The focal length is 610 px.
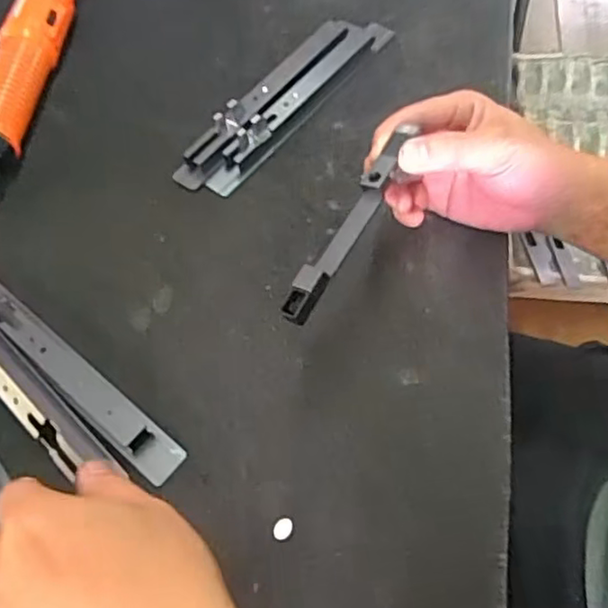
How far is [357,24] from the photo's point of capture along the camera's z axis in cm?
53.7

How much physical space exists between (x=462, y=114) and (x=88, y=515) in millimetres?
310

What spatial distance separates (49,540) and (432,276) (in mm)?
282

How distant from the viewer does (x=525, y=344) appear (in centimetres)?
62.3

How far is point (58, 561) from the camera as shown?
0.224 meters

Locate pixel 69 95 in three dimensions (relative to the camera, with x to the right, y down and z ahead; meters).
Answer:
(-0.200, -0.178, 0.524)

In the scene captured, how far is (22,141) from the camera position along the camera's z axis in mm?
486

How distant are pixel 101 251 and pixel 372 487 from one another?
0.254 metres

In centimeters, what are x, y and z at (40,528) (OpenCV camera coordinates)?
(-10.1, 8.6, 23.5)

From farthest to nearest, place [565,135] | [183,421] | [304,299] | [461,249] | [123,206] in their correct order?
[565,135], [123,206], [461,249], [183,421], [304,299]

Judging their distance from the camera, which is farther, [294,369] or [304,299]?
[294,369]

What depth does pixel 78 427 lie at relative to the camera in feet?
1.221

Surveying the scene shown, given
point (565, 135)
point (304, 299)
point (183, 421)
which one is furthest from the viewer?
point (565, 135)

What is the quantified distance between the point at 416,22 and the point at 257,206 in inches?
9.26

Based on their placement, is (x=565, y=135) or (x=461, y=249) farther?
(x=565, y=135)

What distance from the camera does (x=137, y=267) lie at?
0.444 m

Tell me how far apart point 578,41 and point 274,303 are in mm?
1510

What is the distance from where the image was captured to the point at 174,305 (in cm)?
42.8

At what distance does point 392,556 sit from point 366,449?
0.061 metres

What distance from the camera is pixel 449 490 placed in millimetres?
357

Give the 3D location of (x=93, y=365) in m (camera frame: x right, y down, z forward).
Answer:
(-0.139, 0.041, 0.405)

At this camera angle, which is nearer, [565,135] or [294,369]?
[294,369]

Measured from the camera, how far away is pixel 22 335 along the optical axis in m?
0.407
